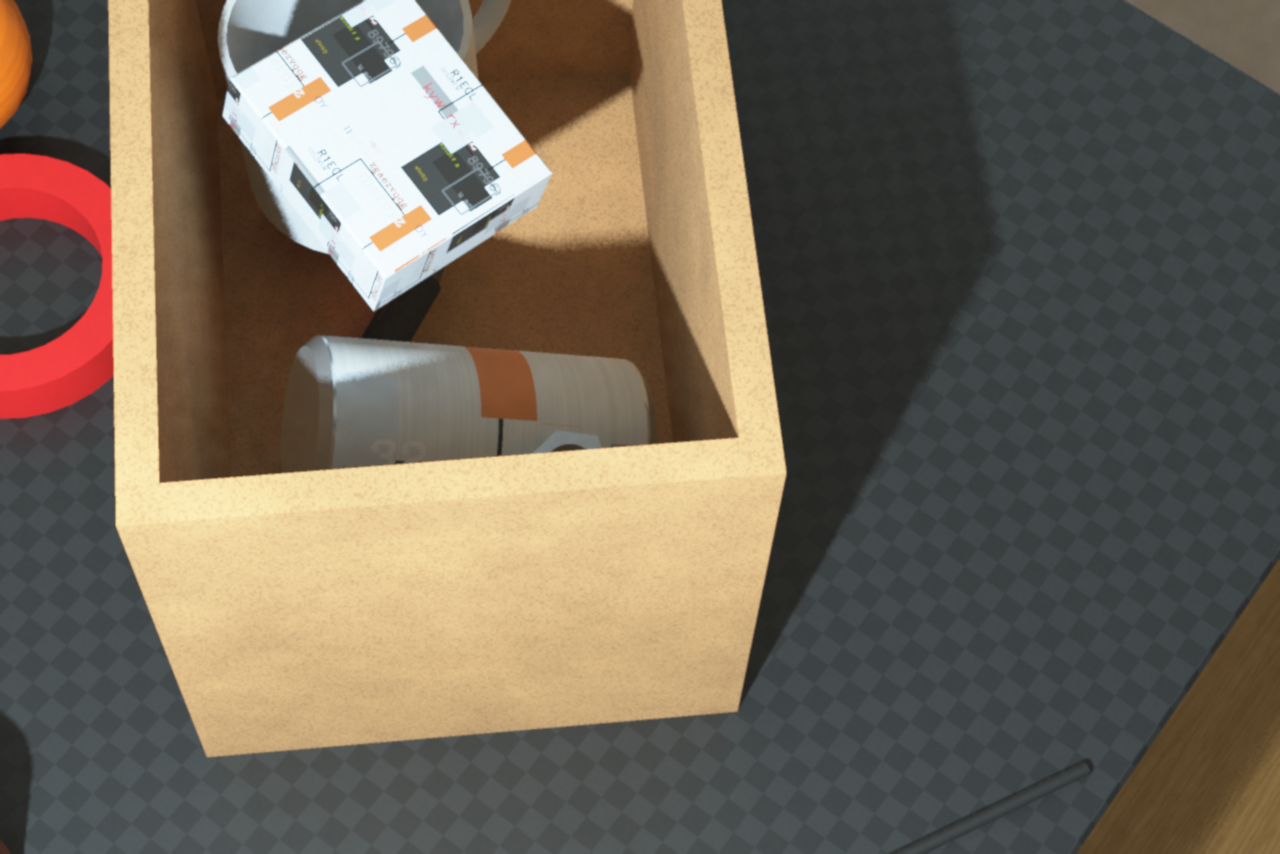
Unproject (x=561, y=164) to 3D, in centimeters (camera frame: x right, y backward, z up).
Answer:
(-3.3, -106.0, 11.0)

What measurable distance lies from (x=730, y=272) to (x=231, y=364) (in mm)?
295

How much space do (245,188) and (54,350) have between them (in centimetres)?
11.2

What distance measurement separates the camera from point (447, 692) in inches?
35.84

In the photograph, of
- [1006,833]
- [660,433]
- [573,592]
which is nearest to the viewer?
[573,592]

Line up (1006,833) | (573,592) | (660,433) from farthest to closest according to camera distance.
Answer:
1. (660,433)
2. (1006,833)
3. (573,592)

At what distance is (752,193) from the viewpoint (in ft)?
3.479

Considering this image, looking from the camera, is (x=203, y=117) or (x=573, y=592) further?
(x=203, y=117)

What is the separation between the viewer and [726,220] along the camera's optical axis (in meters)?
0.801

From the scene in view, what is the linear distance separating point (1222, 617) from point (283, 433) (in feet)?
1.213

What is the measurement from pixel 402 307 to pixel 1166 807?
41.48 inches

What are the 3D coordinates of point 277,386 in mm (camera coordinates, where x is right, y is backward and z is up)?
(-145, -1012, 16)

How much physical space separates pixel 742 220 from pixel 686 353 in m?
0.124

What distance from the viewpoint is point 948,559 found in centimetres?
99.2

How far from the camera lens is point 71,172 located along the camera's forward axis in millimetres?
1026

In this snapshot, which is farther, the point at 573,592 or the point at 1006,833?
the point at 1006,833

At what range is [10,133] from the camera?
1.061m

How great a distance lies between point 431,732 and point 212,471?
12.8cm

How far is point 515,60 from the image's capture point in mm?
1063

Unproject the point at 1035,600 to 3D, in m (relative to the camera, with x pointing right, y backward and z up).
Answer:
(0.154, -0.986, -0.067)

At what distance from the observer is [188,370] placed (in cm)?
86.6

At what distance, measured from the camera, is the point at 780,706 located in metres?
0.964
